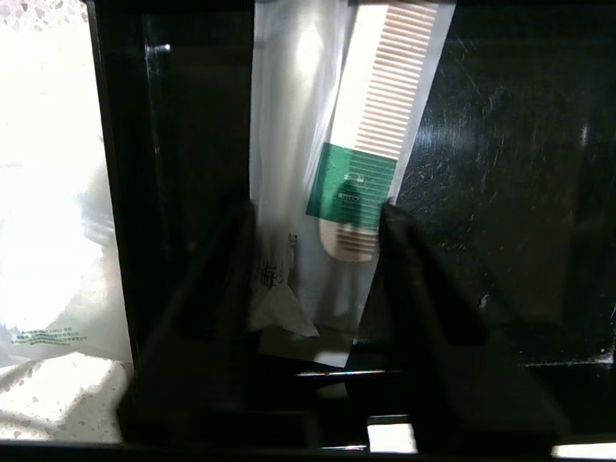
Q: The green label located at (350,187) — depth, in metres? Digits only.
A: 0.161
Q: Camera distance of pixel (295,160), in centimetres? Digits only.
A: 14.8
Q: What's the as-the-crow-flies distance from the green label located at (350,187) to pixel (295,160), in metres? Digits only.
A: 0.025
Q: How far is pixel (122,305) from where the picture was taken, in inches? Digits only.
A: 6.6
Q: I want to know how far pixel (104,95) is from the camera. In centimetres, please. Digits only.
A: 11.9
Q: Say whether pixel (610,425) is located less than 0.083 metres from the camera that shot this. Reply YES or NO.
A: NO
